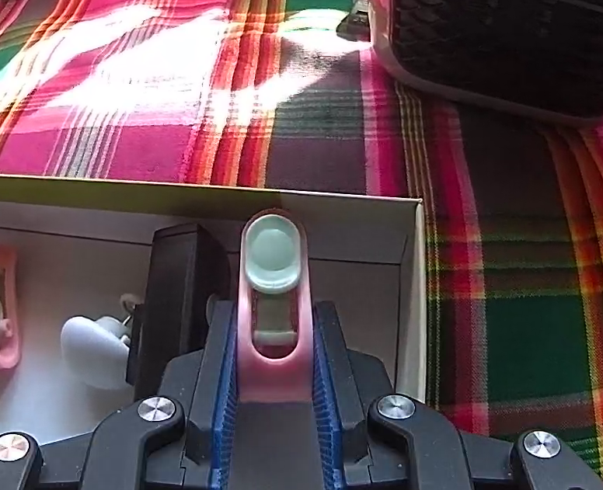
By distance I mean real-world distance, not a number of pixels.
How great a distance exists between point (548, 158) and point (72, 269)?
0.19m

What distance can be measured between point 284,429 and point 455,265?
75mm

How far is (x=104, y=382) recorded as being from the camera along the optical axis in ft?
0.42

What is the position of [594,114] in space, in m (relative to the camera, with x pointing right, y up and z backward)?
(0.115, 0.047, -0.156)

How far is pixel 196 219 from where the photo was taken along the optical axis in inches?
5.56

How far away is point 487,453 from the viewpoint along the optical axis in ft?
0.25

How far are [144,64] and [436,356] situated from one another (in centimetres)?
18.5

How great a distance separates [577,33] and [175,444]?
166 mm

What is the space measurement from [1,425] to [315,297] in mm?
115

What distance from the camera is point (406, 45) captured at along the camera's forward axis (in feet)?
0.54

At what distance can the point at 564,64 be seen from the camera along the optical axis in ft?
0.47

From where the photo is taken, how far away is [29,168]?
18.5cm

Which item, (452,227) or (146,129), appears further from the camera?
(146,129)

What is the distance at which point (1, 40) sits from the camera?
24.8cm

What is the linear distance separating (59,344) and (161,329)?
0.05m

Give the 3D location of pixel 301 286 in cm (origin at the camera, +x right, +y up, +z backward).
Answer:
(0.0, -1.0, -11.8)

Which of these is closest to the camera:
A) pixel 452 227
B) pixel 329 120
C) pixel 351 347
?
pixel 351 347

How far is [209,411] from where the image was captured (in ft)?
0.27

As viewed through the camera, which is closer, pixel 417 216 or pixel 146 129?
pixel 417 216

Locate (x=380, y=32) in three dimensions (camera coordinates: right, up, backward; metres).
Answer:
(0.032, 0.082, -0.171)

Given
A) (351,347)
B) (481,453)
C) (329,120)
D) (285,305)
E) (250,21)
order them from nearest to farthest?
(481,453), (285,305), (351,347), (329,120), (250,21)

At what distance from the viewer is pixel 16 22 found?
10.14 inches

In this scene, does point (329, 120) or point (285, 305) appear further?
point (329, 120)
